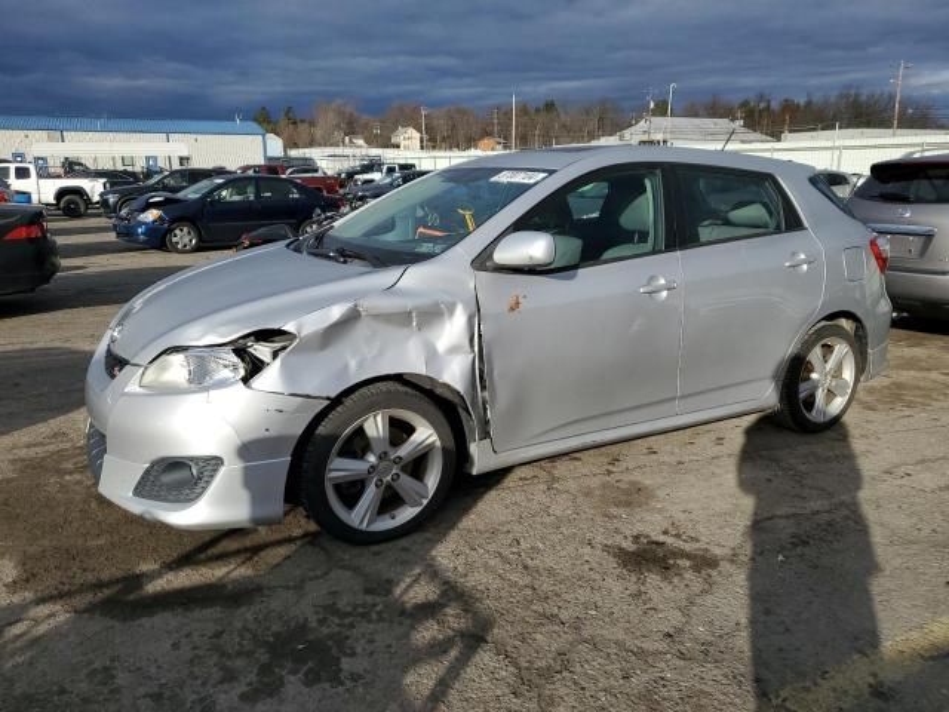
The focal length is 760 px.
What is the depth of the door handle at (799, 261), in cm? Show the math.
Opposite edges: (783, 265), (815, 260)
Real size: about 18.5 cm
Apparent size = sqrt((815 - 783)^2 + (265 - 260)^2) = 32 px
Depth = focal length * real size / apparent size = 760 * 18.5 / 32 = 439.4 cm
